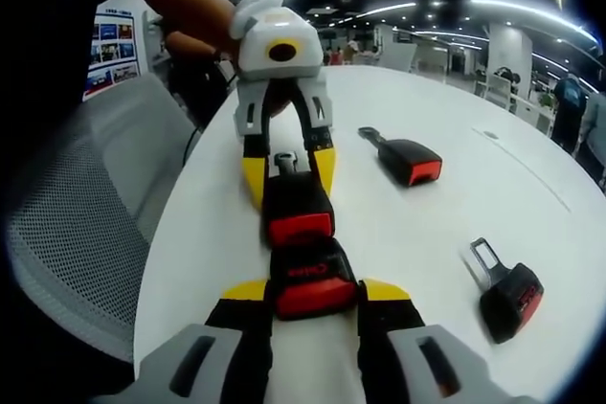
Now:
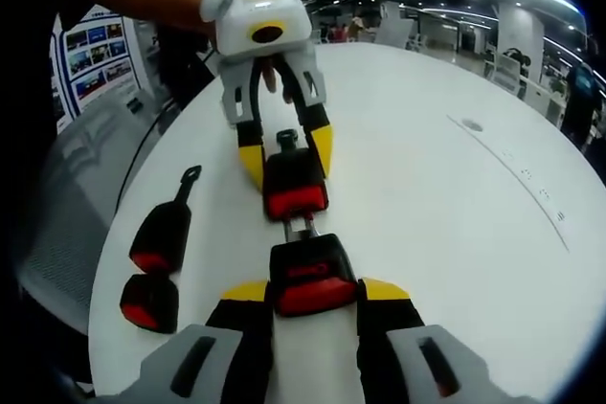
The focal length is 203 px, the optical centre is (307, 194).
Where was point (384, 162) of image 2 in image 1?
[444, 157]
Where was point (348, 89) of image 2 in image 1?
[387, 106]
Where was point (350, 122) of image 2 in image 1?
[407, 130]
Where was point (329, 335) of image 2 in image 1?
[471, 251]
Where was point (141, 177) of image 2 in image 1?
[201, 164]
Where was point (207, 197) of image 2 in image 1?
hidden
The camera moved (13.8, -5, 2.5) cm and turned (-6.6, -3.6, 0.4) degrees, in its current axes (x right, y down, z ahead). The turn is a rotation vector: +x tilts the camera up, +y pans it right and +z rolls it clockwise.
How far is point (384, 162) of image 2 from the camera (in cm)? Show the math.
Same point in image 1: (444, 157)
Lens distortion: too large to triangulate
Depth ≈ 20.2 cm
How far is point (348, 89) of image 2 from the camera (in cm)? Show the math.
Same point in image 1: (387, 106)
Lens distortion: too large to triangulate
Depth ≈ 37.8 cm
